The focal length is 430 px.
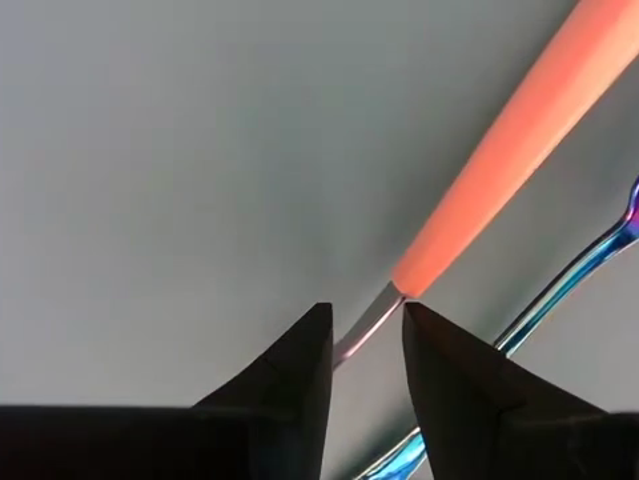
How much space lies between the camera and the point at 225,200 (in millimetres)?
120

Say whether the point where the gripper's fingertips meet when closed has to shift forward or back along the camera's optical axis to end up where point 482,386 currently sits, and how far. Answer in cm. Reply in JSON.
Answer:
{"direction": "back", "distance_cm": 4.5}

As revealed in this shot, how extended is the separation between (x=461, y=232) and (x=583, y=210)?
0.04m

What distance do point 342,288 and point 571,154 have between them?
7.1 cm

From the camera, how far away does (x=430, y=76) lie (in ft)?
0.35

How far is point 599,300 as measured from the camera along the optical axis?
12.6 cm

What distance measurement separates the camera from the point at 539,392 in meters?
0.06

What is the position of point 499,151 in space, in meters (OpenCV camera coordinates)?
(0.042, -0.021, 0.100)

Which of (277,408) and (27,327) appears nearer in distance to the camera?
(277,408)

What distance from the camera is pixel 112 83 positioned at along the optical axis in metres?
0.11

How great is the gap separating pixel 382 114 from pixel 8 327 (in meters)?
0.13

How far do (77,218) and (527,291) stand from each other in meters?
0.13

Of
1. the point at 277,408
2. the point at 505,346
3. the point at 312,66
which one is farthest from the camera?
the point at 505,346

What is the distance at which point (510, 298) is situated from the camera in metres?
0.12

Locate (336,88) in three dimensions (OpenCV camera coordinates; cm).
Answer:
(0.4, -3.8, 10.9)

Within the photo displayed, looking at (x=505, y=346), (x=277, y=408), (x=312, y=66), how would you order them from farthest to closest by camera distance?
1. (x=505, y=346)
2. (x=312, y=66)
3. (x=277, y=408)

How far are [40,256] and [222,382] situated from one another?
67 mm

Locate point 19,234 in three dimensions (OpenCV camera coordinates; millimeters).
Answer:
(-88, -2, 126)

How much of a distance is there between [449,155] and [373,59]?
31mm

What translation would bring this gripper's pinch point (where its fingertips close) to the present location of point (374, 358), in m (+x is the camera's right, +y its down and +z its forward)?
(0.006, 0.017, 0.027)

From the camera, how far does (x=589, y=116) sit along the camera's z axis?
0.345 feet

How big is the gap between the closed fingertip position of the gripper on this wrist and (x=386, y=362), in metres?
0.03

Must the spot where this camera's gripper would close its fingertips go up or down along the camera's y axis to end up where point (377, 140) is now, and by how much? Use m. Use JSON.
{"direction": "up", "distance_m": 0.046}

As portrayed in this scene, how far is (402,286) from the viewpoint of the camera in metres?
0.12

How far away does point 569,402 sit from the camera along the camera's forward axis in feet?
0.20

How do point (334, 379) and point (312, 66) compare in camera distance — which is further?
point (334, 379)

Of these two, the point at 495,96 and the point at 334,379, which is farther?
the point at 334,379
